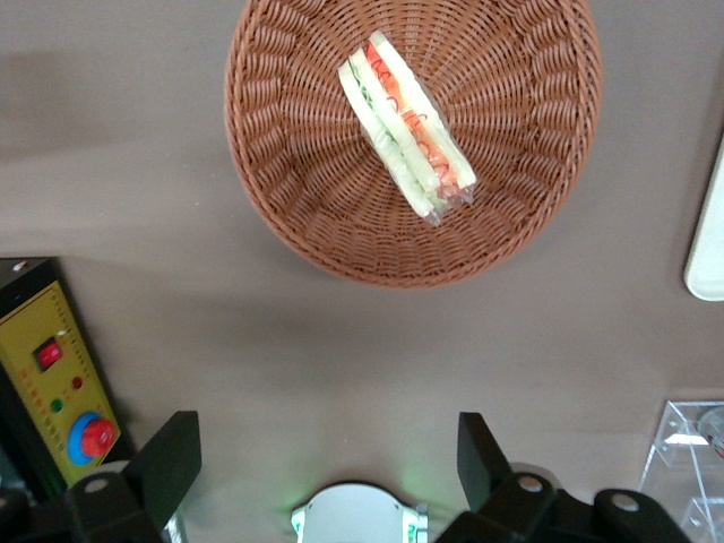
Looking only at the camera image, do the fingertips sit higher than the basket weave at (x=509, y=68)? No.
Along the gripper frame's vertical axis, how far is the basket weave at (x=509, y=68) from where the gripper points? 189 millimetres up.
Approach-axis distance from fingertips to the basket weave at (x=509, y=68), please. 229 millimetres.
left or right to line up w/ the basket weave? Right.
